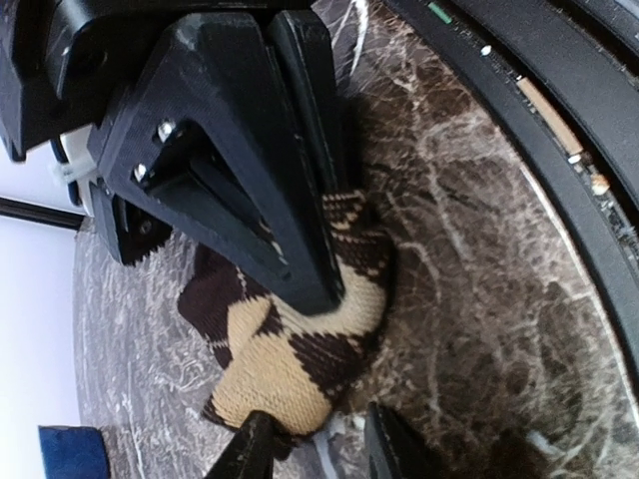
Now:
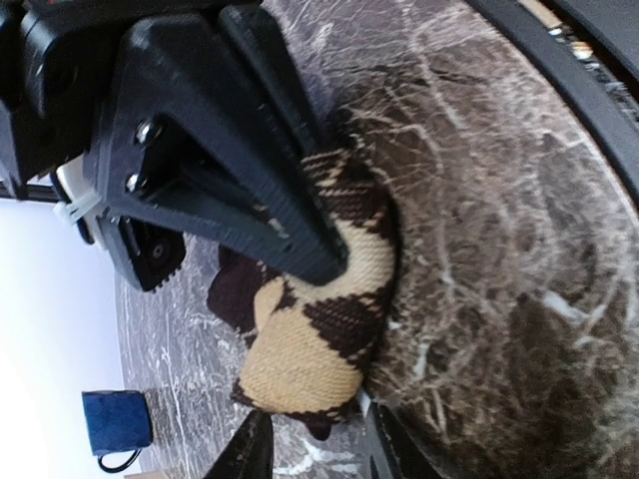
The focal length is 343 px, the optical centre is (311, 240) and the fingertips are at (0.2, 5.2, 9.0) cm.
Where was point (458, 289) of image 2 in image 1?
[444, 418]
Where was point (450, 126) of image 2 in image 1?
[454, 254]
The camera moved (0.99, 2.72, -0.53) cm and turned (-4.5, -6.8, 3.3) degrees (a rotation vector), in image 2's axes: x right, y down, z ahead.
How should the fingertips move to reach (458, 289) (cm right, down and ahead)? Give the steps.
Match in image 1: (444, 418)
Lens distortion: too large to triangulate
Depth ≈ 8.5 cm
Right of the camera ≈ 3.9 cm
Down from the camera ≈ 1.3 cm
Offset = (right, down, depth) - fingertips = (3.9, 1.3, 8.5) - (0.2, 5.2, 9.0) = (3.7, -3.9, -0.5) cm
Between the fingers? no
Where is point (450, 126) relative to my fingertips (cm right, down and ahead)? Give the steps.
Match in image 1: (454, 254)
Lens distortion: too large to triangulate
Depth ≈ 8.9 cm
Right of the camera ≈ 4.0 cm
Down from the camera ≈ -3.3 cm
Offset = (right, down, depth) - fingertips = (4.0, -3.3, 8.9) - (0.2, 5.2, 9.0) = (3.8, -8.5, -0.1) cm
Between the fingers? no
